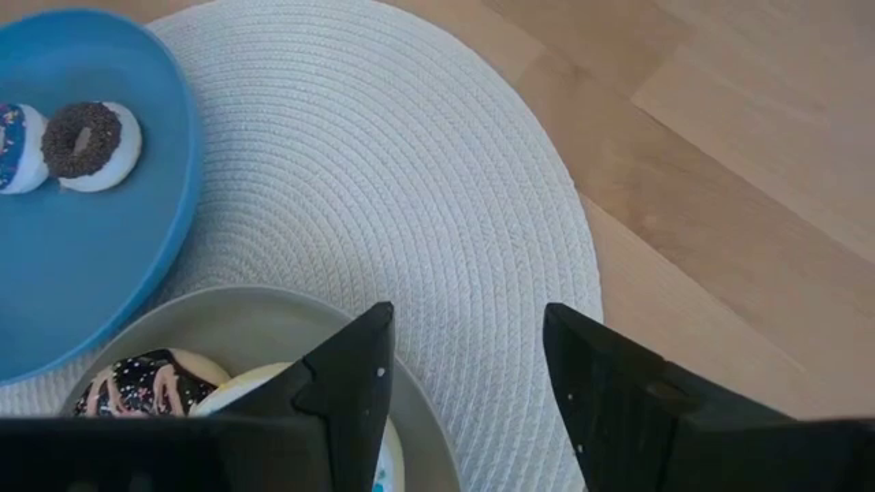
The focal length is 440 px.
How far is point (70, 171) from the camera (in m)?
0.226
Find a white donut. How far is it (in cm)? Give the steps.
Pixel: (22, 125)
Opposite edges: (23, 104), (23, 192)
Apparent size = 192 - 104 = 88 px
True size ≈ 4.7 cm
Distance from the camera = focal length * true size / apparent size = 440 * 4.7 / 88 = 23.5 cm
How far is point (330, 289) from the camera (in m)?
0.207
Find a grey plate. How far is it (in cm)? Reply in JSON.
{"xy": [253, 327], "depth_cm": 20.2}
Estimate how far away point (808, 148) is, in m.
0.182
